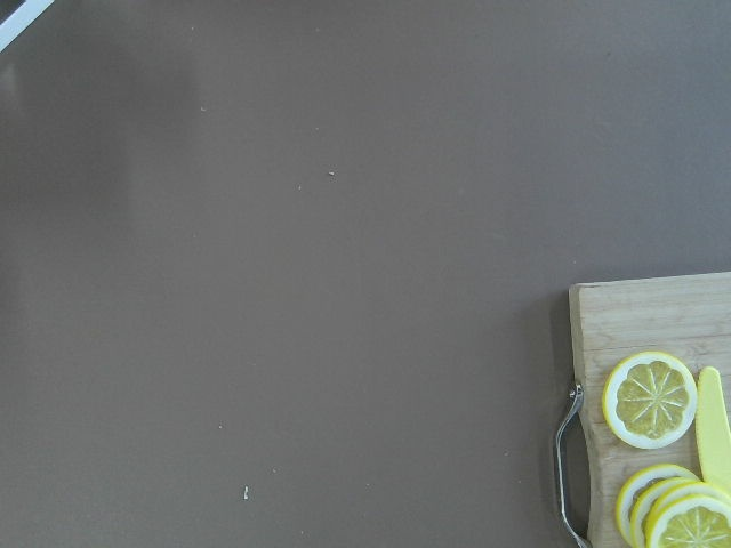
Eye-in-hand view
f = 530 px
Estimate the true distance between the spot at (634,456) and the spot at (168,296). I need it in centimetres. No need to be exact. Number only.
30

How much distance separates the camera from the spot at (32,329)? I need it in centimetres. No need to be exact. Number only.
33

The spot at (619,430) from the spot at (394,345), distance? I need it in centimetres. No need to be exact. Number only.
14

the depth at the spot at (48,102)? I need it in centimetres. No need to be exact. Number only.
33

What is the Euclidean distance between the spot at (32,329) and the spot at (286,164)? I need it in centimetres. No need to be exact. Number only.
19

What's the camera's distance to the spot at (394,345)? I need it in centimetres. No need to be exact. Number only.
34

